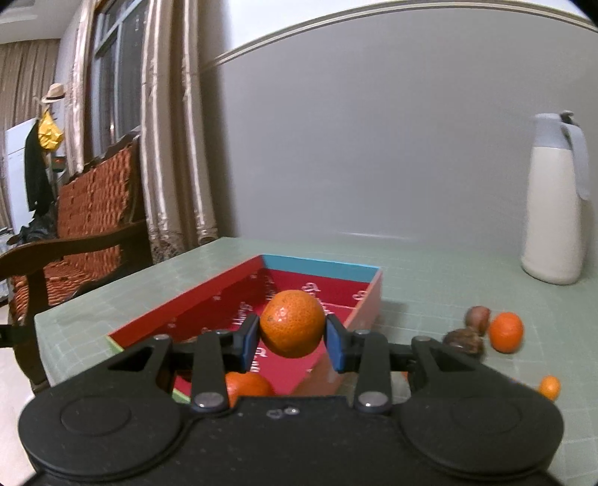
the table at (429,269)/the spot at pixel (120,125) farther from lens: The spot at pixel (120,125)
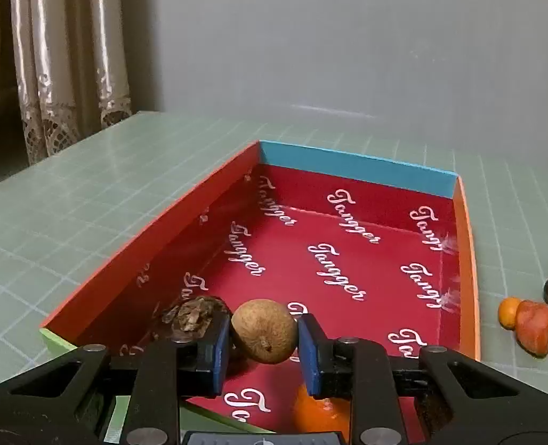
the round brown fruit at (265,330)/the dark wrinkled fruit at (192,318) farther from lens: The dark wrinkled fruit
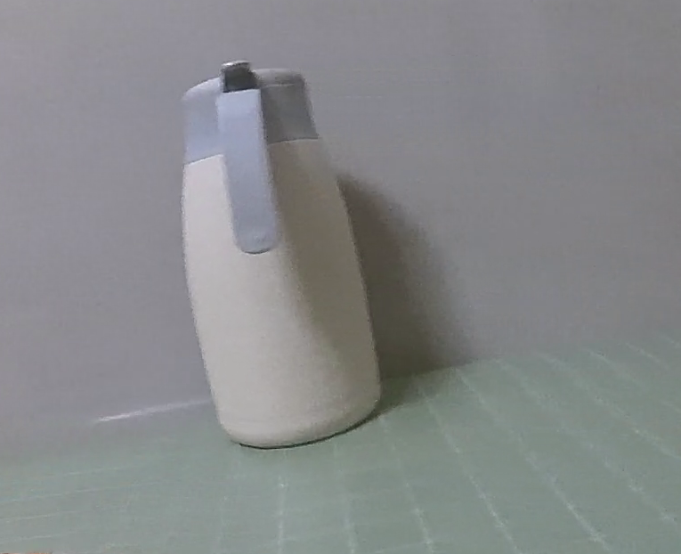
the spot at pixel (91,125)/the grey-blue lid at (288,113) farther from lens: The spot at pixel (91,125)
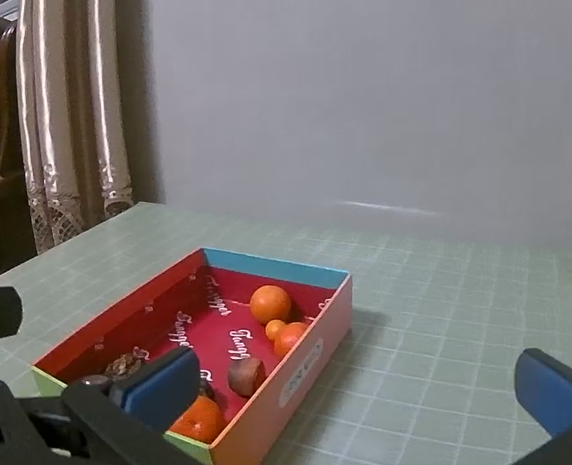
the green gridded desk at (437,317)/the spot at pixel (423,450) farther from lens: The green gridded desk at (437,317)
